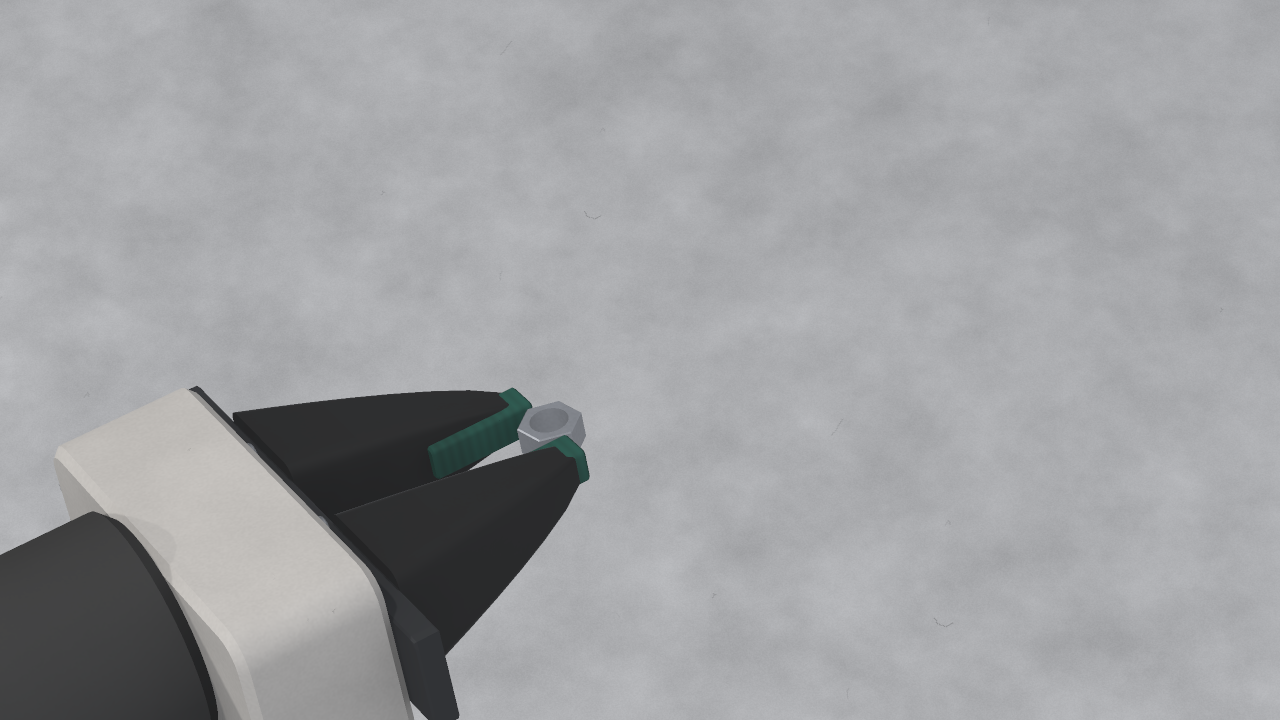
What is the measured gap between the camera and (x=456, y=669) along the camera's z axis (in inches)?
80.84

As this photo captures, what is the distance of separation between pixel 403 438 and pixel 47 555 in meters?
0.088

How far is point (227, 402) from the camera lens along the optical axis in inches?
85.09

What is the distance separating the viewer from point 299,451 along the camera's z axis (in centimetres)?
90.0

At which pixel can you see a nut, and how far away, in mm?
(550, 426), 921 mm

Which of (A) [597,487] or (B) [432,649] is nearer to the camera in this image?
(B) [432,649]

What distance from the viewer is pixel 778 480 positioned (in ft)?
6.952

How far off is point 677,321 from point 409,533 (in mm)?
1316

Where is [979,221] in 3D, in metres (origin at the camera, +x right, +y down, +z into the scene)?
(0.183, -0.075, 2.221)

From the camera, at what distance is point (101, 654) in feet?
2.785

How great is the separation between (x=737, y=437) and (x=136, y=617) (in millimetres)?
1294

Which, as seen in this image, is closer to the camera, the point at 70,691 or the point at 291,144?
the point at 70,691

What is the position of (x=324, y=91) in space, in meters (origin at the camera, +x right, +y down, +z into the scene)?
(-0.176, -0.149, 2.294)

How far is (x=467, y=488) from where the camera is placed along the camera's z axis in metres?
0.888

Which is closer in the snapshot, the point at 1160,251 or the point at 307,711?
the point at 307,711

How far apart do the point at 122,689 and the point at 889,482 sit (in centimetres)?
128.7

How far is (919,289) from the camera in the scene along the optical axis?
2194mm

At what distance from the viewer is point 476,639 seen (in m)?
2.064
